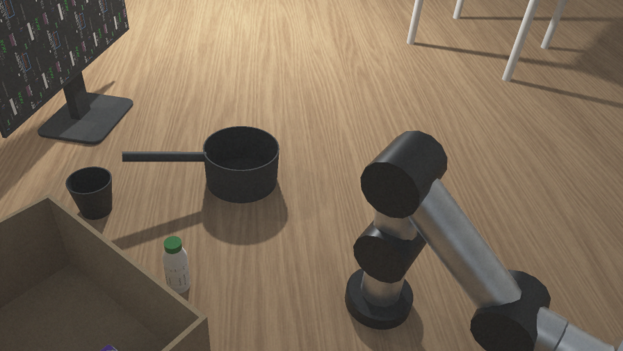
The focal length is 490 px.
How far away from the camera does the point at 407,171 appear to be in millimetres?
668

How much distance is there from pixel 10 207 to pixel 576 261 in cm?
119.8

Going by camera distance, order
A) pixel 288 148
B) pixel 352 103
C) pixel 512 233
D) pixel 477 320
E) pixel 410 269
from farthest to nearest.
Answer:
pixel 352 103 → pixel 288 148 → pixel 512 233 → pixel 410 269 → pixel 477 320

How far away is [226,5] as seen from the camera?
2.000 m

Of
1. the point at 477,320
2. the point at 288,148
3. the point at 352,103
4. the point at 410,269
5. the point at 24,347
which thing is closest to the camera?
the point at 477,320

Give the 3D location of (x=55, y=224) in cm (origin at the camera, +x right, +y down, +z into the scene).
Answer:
(-45.0, 8.6, 86.6)

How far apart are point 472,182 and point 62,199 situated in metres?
0.952

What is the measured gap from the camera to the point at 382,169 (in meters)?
0.687

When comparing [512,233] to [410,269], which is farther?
[512,233]

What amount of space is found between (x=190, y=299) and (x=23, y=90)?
576mm

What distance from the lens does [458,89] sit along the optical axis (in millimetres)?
1597

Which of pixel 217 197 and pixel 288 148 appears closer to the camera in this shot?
pixel 217 197

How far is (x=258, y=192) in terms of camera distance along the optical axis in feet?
3.603

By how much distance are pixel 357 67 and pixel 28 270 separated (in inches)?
45.72

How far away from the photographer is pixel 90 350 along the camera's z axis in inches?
31.53

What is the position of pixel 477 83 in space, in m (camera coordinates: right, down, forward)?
(0.550, -0.303, 1.637)

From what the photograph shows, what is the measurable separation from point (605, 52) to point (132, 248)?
74.04 inches

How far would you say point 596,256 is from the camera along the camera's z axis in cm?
105.8

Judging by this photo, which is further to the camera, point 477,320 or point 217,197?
point 217,197

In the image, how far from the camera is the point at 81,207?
1.004m

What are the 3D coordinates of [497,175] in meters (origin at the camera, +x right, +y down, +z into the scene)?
(0.473, -0.001, 1.256)

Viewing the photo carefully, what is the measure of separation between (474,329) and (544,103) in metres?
1.053

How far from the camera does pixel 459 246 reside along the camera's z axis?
0.716 meters
